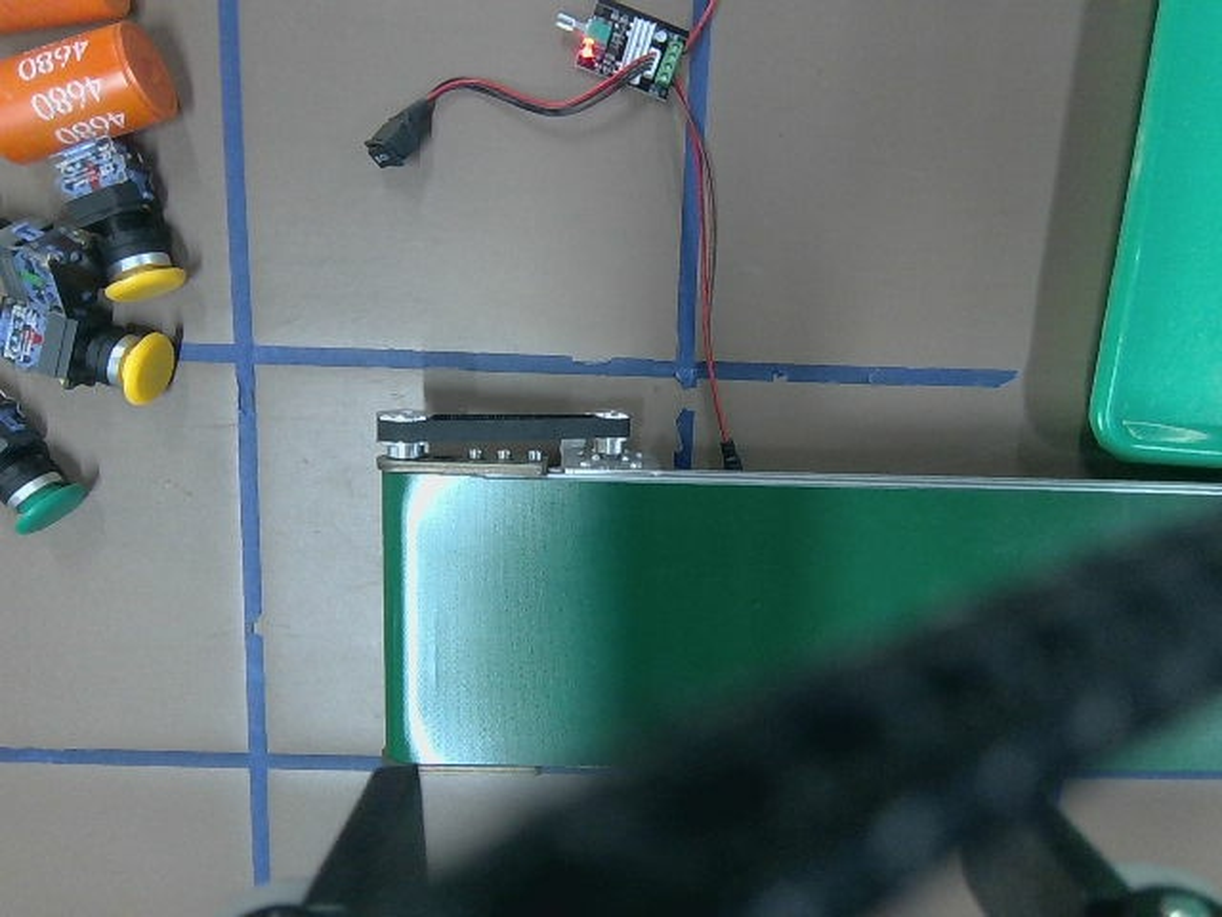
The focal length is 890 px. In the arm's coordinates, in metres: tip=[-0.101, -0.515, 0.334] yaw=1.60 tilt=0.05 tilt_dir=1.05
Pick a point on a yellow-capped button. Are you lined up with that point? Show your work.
Yellow-capped button: at (146, 371)
Where the gripper would land: (620, 504)
Offset right in the picture ~ -0.241 m
Offset up in the picture ~ 0.066 m
Picture right, in the arm's axes = (cos(yaw), sin(yaw)) = (cos(1.60), sin(1.60)) = (-0.029, 1.000)
Picture up, in the arm's axes = (-sin(yaw), cos(yaw)) = (-1.000, -0.029)
Move = offset right * picture right + offset up * picture up = -0.241 * (-0.029, 1.000) + 0.066 * (-1.000, -0.029) = (-0.059, -0.243) m
Target = tip + move = (-0.101, -0.515) + (-0.059, -0.243) = (-0.160, -0.758) m
Length of the move = sqrt((-0.059)**2 + (-0.243)**2) = 0.250 m
Lined up (within 0.02 m)? 0.250 >= 0.02, so no
